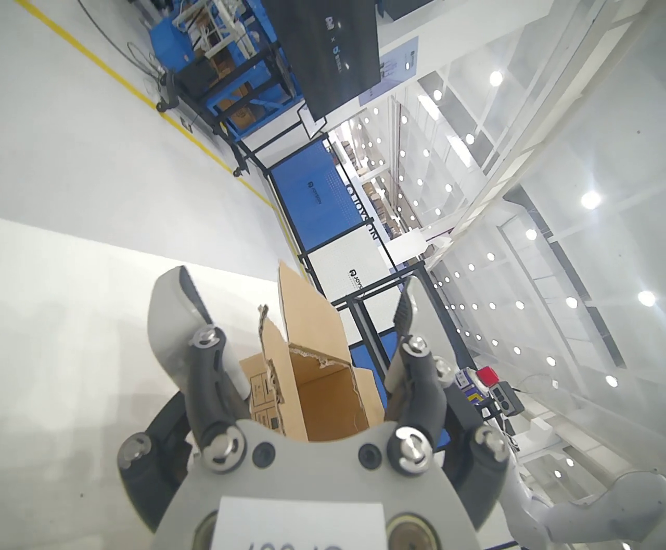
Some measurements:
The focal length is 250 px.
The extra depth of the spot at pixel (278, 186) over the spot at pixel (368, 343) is 276 cm.
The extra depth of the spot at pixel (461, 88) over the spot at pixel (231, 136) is 106 cm.
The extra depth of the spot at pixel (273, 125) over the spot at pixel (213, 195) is 108 cm.
